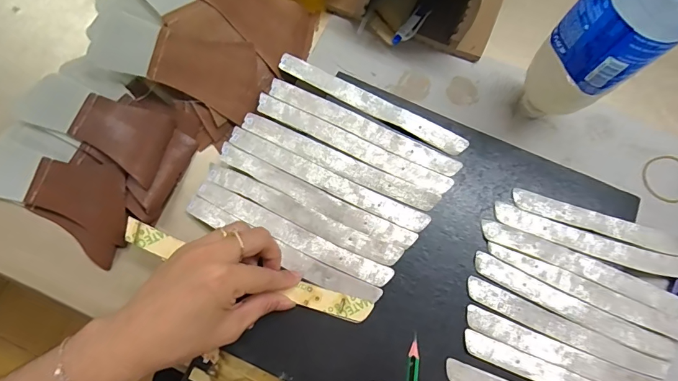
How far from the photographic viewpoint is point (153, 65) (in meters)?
0.36

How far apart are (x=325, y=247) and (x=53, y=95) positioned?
0.30 meters

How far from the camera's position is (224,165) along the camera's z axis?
1.254ft

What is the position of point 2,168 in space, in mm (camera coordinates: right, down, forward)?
(-312, -20, 372)

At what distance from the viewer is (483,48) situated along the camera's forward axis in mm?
404

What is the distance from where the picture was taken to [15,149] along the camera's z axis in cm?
37.4

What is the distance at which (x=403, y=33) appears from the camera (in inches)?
15.51

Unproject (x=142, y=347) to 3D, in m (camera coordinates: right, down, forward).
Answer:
(-0.124, 0.099, 0.254)

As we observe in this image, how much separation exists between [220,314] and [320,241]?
10.7cm

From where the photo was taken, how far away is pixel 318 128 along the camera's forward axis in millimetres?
368

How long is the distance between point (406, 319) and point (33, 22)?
468 mm

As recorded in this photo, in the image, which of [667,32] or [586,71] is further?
[586,71]

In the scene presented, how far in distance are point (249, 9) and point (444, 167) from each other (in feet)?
0.77

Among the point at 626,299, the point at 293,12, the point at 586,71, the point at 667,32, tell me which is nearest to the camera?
the point at 667,32

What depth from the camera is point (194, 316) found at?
0.851 ft

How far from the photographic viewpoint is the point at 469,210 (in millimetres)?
355

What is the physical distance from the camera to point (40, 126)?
0.38 m

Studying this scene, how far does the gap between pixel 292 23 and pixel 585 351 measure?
1.301 ft

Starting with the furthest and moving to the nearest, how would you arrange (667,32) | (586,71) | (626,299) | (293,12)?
(293,12), (626,299), (586,71), (667,32)

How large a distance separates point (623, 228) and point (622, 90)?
0.485 ft

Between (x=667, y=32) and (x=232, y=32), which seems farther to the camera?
(x=232, y=32)

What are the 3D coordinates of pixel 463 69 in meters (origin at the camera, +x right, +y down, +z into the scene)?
(0.126, -0.123, 0.406)
